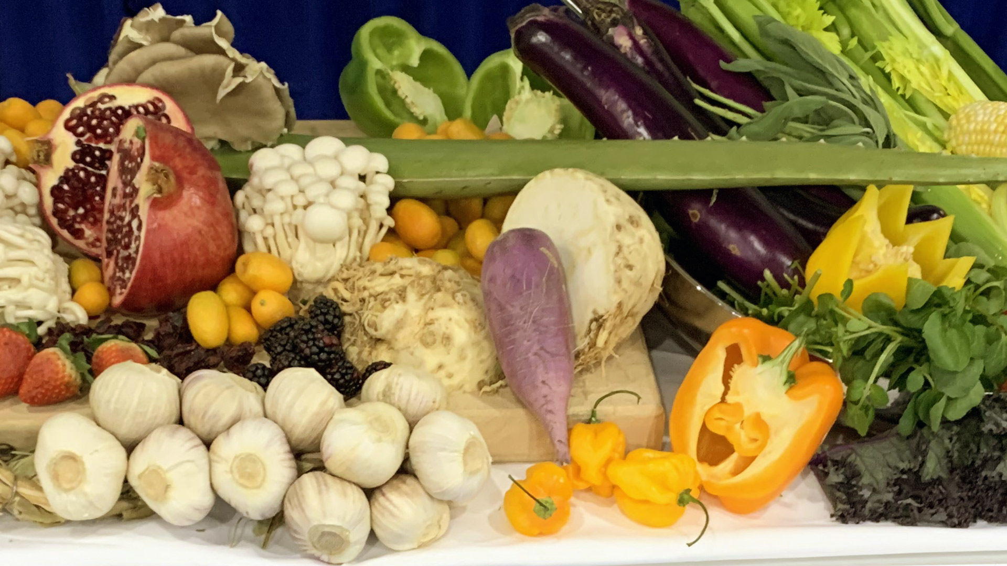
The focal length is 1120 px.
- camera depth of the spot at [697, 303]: 28.8 inches
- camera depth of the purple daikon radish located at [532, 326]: 26.4 inches
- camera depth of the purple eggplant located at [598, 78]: 31.2 inches
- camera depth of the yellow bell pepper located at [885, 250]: 26.9 inches
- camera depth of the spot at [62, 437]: 23.2 inches
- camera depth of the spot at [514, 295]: 26.6 inches
